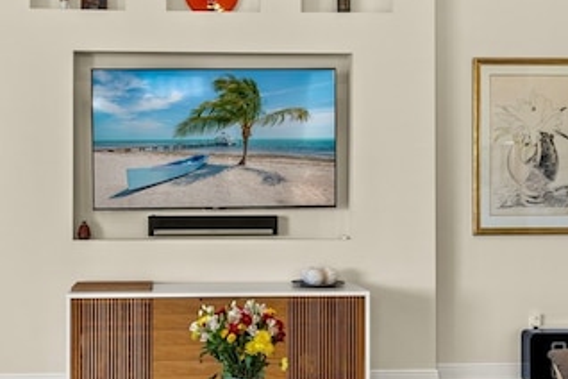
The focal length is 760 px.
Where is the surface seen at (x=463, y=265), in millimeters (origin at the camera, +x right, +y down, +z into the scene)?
(1210, 517, 5277)

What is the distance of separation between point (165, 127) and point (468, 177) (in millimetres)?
2084

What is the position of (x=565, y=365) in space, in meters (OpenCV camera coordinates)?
(1.17, 0.74, 3.29)

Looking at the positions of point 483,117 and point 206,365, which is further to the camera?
point 483,117

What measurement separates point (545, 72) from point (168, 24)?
2564 millimetres

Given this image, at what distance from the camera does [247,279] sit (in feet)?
16.0

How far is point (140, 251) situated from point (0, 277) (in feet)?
2.94

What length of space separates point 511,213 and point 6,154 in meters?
3.37

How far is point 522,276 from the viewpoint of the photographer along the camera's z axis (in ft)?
17.4

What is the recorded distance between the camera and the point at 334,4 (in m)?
5.25

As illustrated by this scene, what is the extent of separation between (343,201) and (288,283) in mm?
709

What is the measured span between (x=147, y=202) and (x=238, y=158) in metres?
0.67

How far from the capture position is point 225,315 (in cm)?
245

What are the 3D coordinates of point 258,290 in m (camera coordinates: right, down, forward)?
(-0.16, 0.61, 4.56)

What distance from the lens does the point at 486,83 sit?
5270 millimetres

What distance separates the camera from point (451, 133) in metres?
5.26

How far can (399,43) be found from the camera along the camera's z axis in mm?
5049

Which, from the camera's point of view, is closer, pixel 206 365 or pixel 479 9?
pixel 206 365

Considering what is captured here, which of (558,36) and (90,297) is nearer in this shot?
(90,297)

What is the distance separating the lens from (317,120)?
5.06 m

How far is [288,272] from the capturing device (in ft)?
16.2
